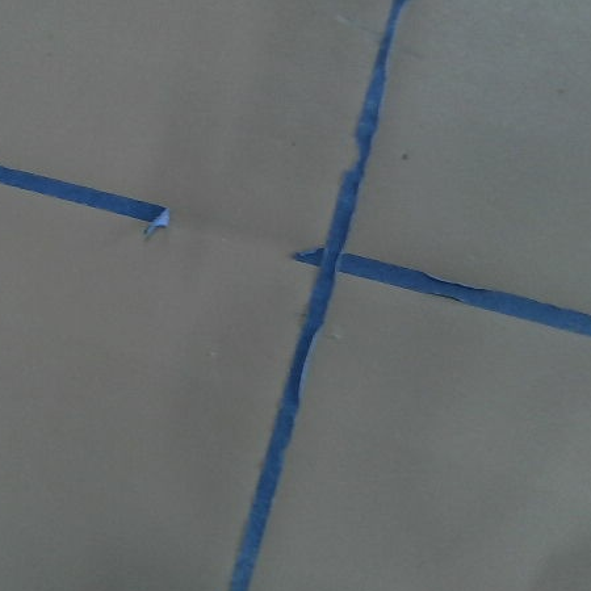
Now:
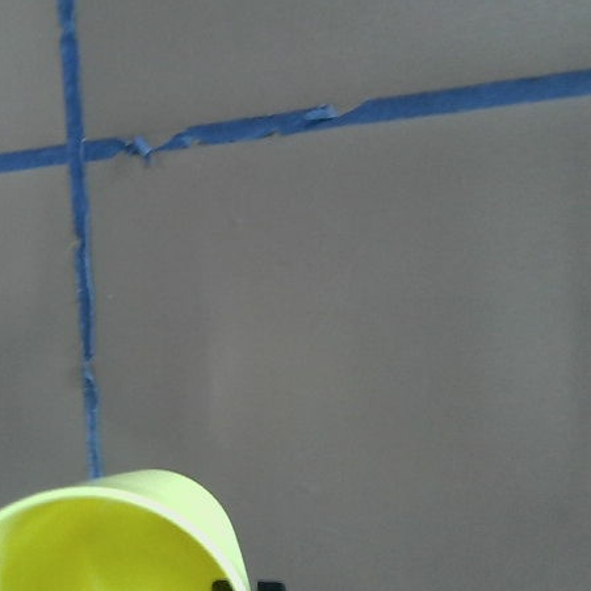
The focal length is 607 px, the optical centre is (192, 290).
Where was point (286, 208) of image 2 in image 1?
out of view
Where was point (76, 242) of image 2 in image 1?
out of view
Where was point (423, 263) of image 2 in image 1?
out of view
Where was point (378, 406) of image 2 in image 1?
out of view
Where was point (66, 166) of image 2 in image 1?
out of view
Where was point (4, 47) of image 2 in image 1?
out of view
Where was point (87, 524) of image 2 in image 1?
out of view
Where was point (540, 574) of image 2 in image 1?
out of view
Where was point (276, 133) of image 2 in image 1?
out of view
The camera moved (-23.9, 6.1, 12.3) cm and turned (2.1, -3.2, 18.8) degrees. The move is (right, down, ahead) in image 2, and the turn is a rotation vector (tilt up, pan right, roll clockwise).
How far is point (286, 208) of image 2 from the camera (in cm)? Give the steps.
Same point in image 1: out of view, so can't triangulate
Estimated depth ≈ 27.5 cm
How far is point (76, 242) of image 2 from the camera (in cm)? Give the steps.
Same point in image 1: out of view, so can't triangulate
Estimated depth ≈ 30.8 cm
